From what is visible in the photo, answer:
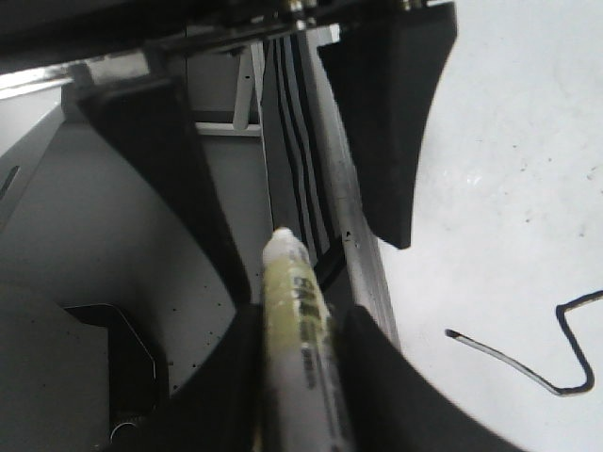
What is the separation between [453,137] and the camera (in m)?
0.262

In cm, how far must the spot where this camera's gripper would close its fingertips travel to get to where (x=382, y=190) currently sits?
5.6

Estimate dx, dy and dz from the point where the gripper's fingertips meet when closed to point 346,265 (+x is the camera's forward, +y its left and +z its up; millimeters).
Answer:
(152, -23, 3)

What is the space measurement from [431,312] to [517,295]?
0.042 m

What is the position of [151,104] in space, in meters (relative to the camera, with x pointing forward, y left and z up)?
(0.117, 0.039, 0.028)

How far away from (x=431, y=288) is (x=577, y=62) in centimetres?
13.6

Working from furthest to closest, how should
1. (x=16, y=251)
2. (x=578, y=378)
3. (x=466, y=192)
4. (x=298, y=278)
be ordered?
(x=16, y=251) → (x=466, y=192) → (x=578, y=378) → (x=298, y=278)

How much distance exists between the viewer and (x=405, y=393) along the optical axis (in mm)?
75

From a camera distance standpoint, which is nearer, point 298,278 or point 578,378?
point 298,278

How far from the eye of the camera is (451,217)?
0.813 ft

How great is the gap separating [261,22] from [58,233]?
1013mm

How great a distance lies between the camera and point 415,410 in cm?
6.9

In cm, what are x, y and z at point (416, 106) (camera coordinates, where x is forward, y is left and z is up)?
(13.3, -3.2, 3.1)

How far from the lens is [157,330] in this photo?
3.093 ft

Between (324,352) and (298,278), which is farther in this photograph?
(298,278)

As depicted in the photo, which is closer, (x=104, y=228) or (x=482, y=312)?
(x=482, y=312)

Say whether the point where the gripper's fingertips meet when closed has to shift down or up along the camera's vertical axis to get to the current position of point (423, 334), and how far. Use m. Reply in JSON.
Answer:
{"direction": "down", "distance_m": 0.029}

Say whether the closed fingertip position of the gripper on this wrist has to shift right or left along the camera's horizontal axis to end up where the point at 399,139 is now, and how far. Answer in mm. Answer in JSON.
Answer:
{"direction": "right", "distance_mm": 27}

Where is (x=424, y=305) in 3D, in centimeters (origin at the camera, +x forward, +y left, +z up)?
(24.1, -6.2, -4.7)

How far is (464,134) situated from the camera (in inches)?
10.17

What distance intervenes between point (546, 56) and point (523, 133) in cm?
4.5

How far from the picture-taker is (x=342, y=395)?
3.07 inches

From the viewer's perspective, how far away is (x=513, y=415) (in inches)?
8.08

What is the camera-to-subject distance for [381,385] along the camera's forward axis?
0.076 meters

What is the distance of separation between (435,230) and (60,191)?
996 mm

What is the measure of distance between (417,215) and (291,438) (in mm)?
200

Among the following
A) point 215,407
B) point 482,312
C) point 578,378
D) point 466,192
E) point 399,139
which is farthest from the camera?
point 466,192
